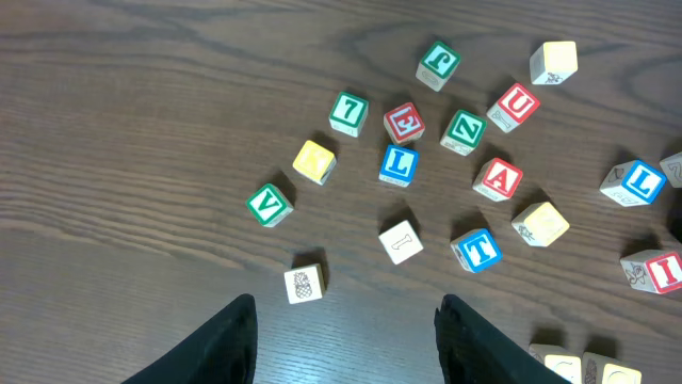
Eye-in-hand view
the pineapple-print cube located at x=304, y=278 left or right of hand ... left
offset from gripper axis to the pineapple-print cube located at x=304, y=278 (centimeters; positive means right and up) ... -3.5, -13.6
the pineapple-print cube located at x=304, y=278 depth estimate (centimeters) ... 31.4
